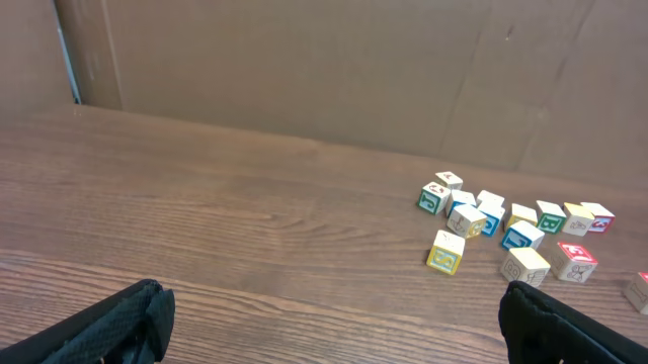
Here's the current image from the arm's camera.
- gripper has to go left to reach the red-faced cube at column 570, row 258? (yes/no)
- no
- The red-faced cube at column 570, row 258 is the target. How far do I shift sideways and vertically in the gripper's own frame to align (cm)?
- 26.5 centimeters right and 15.6 centimeters down
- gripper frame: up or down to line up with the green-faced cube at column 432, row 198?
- down
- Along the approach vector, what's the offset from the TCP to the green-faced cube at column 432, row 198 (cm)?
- 31.3 centimeters
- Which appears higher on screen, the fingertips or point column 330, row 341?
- the fingertips
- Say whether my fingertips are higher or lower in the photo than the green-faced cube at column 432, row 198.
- lower
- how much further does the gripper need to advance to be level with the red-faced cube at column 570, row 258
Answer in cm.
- 20.9 centimeters
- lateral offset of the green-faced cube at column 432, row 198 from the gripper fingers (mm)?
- 143 millimeters right
